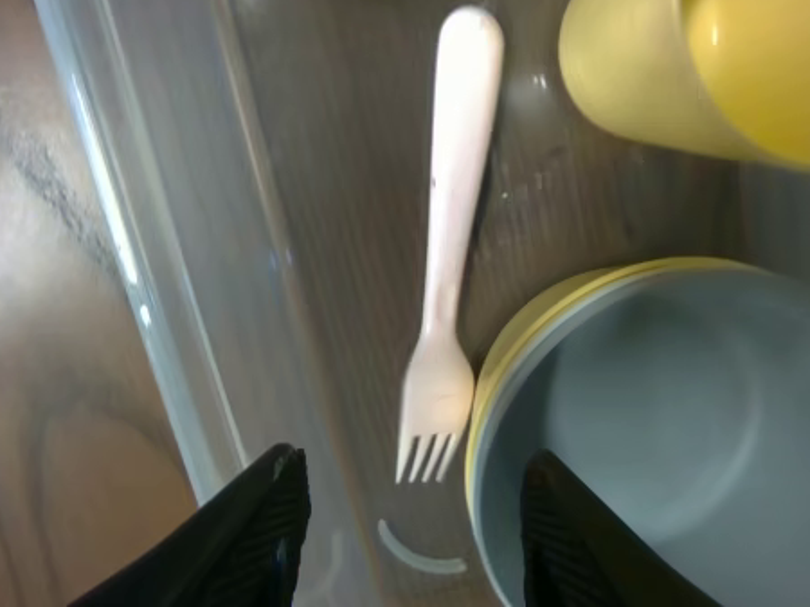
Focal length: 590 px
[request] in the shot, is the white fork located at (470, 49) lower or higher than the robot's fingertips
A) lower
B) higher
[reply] B
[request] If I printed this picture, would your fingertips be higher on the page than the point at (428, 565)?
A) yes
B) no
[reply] A
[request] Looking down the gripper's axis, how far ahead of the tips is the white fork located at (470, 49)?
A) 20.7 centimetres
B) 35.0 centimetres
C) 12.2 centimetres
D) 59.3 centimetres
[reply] C
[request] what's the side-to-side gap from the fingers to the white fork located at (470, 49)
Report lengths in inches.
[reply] 0.7 inches to the right
